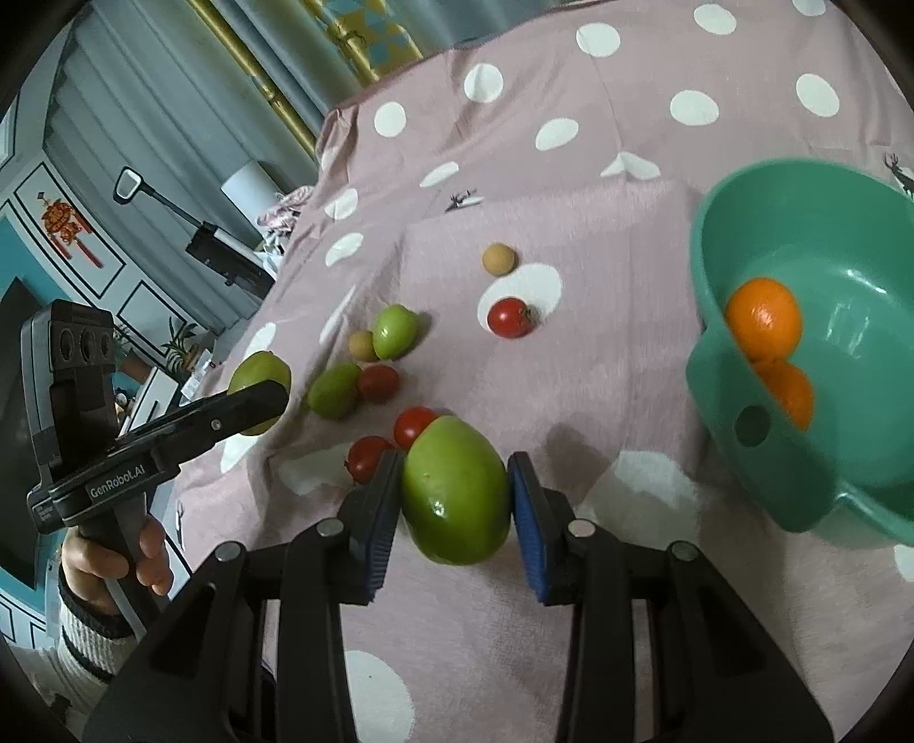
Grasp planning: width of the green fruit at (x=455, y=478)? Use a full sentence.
To grasp the green fruit at (x=455, y=478), the gripper must open about 33mm.
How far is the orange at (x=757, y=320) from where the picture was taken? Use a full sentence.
The depth at the orange at (x=757, y=320) is 117mm.
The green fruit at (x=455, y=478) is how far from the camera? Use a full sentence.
From the lens, the green fruit at (x=455, y=478) is about 98mm away.
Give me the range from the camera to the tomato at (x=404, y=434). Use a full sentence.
The depth at the tomato at (x=404, y=434) is 204mm.
